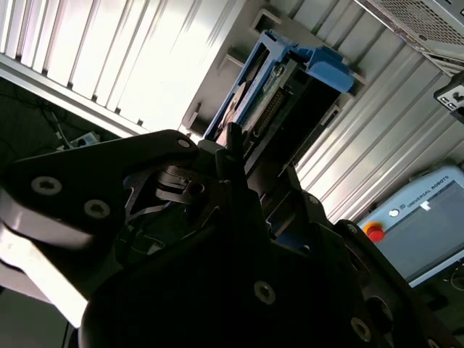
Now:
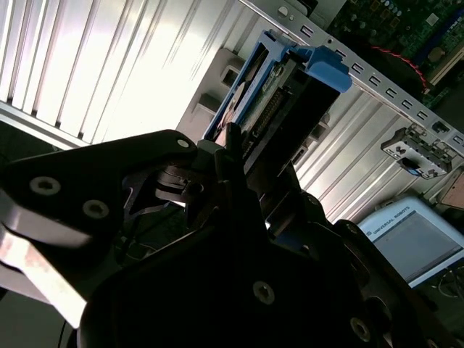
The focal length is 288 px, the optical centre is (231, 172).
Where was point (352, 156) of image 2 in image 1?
[387, 121]
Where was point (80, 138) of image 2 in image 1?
[93, 100]
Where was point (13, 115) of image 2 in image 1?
[21, 74]
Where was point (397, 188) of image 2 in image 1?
[434, 157]
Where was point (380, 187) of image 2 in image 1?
[417, 155]
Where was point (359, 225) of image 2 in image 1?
[392, 197]
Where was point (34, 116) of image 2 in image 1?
[45, 75]
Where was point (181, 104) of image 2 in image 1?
[205, 61]
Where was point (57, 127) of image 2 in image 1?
[69, 88]
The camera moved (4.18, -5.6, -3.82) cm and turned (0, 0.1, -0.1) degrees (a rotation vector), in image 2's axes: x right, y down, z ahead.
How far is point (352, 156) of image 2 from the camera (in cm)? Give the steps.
Same point in image 1: (387, 121)
Lens distortion: small
Without the rotation = (387, 121) rotated by (0, -0.1, 0.1) degrees = (386, 121)
Disparity in y = 121 − 156 = -35 px
Pixels from centre = 121 − 172 = -51 px
Depth = (focal length × move down − pixels from centre × move ahead) ÷ disparity = (288 × (-5.6) − (-51) × (-3.82)) ÷ (-35) = (-1612.8 − 194.82) ÷ (-35) = -1807.62 ÷ (-35) = 51.6 cm
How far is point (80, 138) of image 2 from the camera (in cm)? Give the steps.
Same point in image 1: (93, 100)
Lens distortion: small
Without the rotation = (93, 100) rotated by (0, -0.1, 0.1) degrees = (93, 100)
Disparity in y = 100 − 138 = -38 px
Pixels from centre = 100 − 172 = -72 px
Depth = (focal length × move down − pixels from centre × move ahead) ÷ disparity = (288 × (-5.6) − (-72) × (-3.82)) ÷ (-38) = (-1612.8 − 275.04) ÷ (-38) = -1887.84 ÷ (-38) = 49.7 cm
